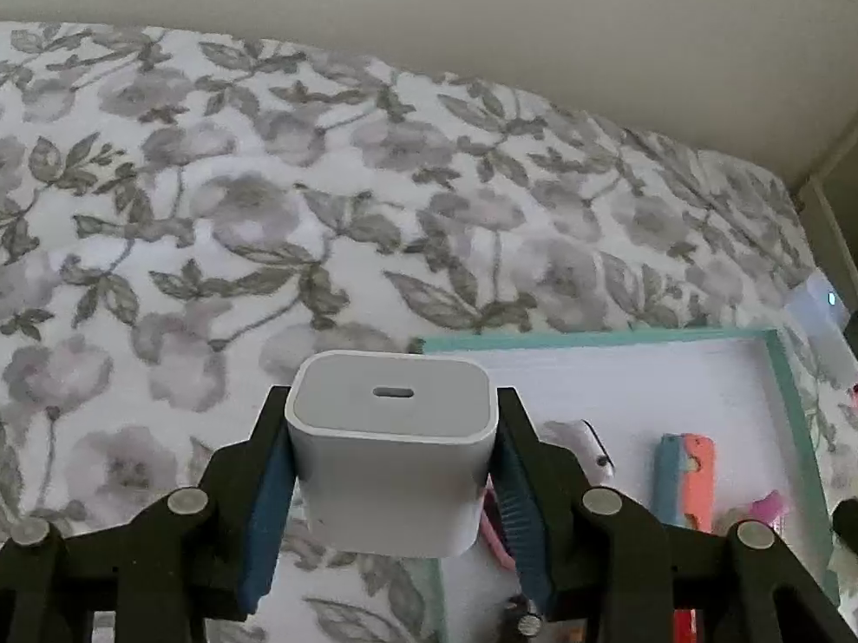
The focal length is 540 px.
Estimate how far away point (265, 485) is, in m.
0.087
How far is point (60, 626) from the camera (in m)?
0.053
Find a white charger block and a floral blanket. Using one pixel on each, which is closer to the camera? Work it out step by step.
White charger block: pixel (392, 438), depth ~ 9.8 cm
Floral blanket: pixel (7, 270), depth ~ 26.6 cm
Depths: 9.8 < 26.6
Answer: white charger block
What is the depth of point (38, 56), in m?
0.389
